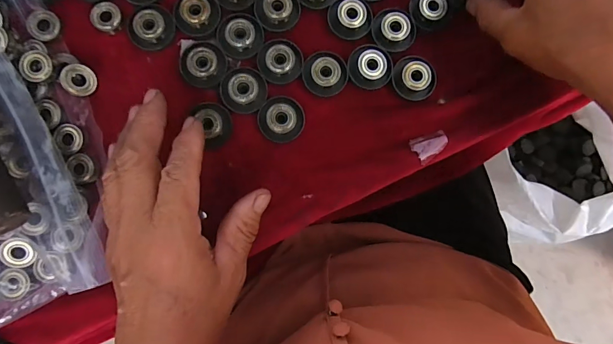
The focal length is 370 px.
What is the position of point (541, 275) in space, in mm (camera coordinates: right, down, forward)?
(674, 297, 1045)

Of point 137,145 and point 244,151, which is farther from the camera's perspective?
point 244,151

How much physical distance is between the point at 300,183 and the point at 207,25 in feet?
0.44

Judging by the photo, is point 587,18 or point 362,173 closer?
point 587,18

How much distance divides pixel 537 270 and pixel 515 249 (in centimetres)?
8.3

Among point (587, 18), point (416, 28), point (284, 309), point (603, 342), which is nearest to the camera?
point (587, 18)

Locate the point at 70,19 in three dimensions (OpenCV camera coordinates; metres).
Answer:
(-0.169, -0.109, 0.261)

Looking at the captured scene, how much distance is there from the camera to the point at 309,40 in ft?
0.90

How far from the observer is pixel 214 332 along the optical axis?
0.669ft

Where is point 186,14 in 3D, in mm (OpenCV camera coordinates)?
(-85, -112, 258)

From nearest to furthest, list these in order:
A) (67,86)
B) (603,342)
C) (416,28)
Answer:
(67,86)
(416,28)
(603,342)

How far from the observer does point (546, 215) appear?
0.54m

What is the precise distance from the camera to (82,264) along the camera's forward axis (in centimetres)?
22.5

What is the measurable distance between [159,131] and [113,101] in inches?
2.85

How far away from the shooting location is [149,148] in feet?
0.68

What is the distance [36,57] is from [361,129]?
227 millimetres

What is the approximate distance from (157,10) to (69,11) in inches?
2.52

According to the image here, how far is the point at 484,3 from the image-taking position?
0.25 metres

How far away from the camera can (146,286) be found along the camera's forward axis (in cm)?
18.7

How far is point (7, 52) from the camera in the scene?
0.24 metres

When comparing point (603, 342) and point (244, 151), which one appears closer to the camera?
point (244, 151)

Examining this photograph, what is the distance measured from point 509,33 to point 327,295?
0.752ft

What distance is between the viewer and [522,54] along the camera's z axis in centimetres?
23.0
